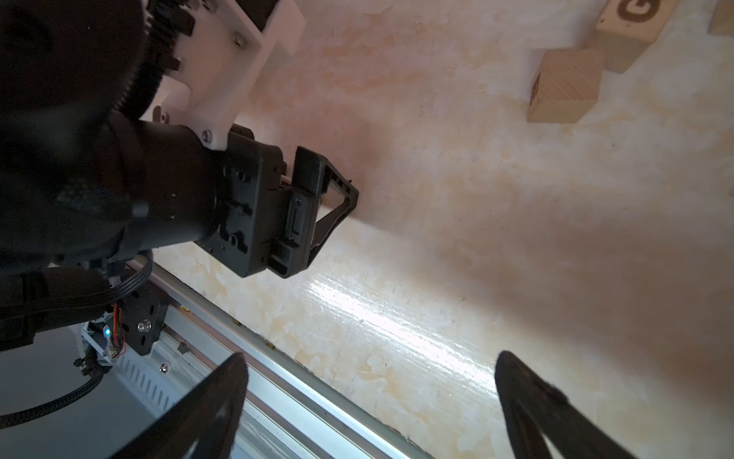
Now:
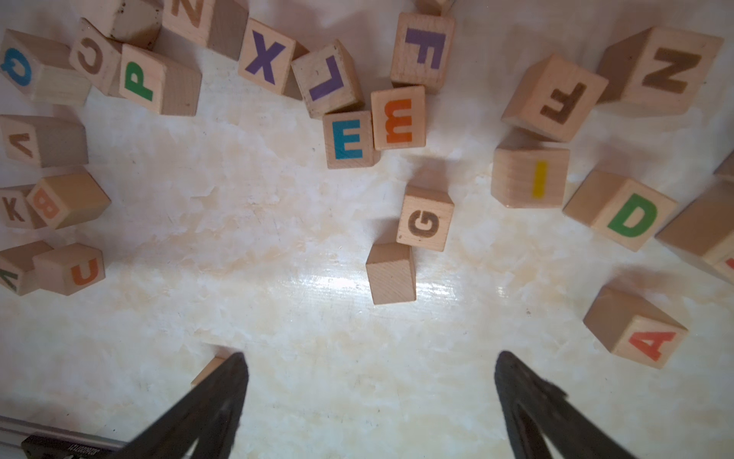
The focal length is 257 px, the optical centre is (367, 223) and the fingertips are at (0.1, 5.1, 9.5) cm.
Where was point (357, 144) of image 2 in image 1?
out of view
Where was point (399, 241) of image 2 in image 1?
[599, 26]
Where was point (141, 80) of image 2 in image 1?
out of view
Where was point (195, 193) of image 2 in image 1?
[368, 10]
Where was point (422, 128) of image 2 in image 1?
out of view
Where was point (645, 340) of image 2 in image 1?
out of view
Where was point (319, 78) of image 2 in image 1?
out of view
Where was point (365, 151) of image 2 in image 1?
out of view
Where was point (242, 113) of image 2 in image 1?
out of view
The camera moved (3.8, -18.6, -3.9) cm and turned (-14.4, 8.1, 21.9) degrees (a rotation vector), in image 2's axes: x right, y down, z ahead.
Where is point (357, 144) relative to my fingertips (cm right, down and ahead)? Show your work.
Same point in image 1: out of view, so can't triangulate
Depth by eye ≈ 15.0 cm
Right of the camera ≈ -0.6 cm
Down from the camera ≈ -4.3 cm
Offset = (right, down, depth) − fingertips = (-0.6, -4.3, 15.0) − (0.1, 5.1, 9.5) = (-0.7, -9.4, 5.5) cm
Between the fingers? no
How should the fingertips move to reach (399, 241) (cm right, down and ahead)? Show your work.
Same point in image 1: (599, 26)
Lens distortion: small
Without the rotation = (599, 26) rotated by (14.4, -8.1, -21.9) degrees = (483, -163)
Shift in y = -163 − 241 = -404 px
Pixels from centre = -163 − 223 = -386 px
Depth = (focal length × move down − pixels from centre × move ahead) ÷ shift = (257 × (-18.6) − (-386) × (-3.9)) ÷ (-404) = (-4780.2 − 1505.4) ÷ (-404) = -6285.6 ÷ (-404) = 15.6 cm
Right of the camera = (x − centre x) × depth ÷ focal length = (399 − 367) × 15.6 ÷ 257 = 1.9 cm
Down from the camera = (y − centre y) × depth ÷ focal length = (241 − 223) × 15.6 ÷ 257 = 1.1 cm
Offset = (right, down, depth) − fingertips = (1.9, 1.1, 15.6) − (0.1, 5.1, 9.5) = (1.8, -4.0, 6.1) cm
Between the fingers? no
